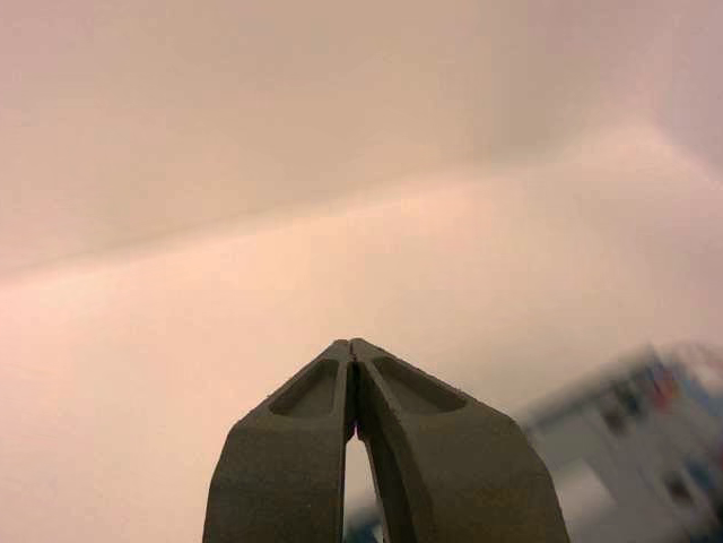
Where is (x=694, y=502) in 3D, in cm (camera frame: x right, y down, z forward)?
(23.4, 16.4, 36.4)

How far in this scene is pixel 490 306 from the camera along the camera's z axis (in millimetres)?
605

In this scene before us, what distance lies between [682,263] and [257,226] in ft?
1.85

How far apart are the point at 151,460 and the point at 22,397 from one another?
0.17 meters

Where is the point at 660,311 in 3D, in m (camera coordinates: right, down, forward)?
(0.352, 0.048, 0.609)

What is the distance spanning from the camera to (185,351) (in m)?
0.54

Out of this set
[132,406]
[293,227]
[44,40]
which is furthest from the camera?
[293,227]

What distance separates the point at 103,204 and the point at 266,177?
19.7cm

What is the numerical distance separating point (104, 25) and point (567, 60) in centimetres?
57.4

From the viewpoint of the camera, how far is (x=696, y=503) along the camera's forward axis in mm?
363

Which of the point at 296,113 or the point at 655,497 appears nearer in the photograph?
the point at 655,497

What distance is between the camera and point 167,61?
0.47 metres

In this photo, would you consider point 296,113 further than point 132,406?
Yes

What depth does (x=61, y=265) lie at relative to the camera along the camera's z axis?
1.924 ft

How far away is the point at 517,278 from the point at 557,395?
16.8 centimetres

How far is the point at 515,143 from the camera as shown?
2.476 feet

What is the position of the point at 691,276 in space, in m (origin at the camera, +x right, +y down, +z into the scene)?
(0.417, 0.007, 0.655)

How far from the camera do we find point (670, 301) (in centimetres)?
62.2

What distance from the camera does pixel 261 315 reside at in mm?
579

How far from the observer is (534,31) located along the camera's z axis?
0.62 meters

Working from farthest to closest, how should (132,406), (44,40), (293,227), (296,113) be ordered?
1. (293,227)
2. (296,113)
3. (132,406)
4. (44,40)

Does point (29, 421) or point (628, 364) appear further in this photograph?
point (628, 364)

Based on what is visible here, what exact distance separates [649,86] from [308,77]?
1.826ft
